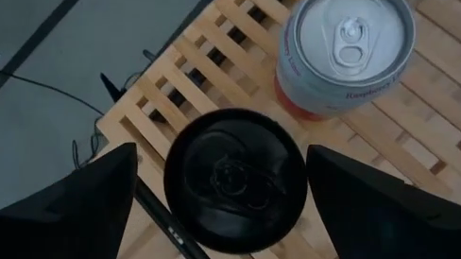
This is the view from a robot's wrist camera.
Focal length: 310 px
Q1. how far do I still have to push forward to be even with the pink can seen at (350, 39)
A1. around 1.9in

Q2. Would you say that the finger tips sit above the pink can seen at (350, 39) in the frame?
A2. nope

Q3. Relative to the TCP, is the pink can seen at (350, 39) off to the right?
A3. yep

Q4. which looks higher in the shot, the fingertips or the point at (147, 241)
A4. the fingertips

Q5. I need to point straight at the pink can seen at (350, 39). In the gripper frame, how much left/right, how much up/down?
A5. right: 2.3in / up: 1.5in

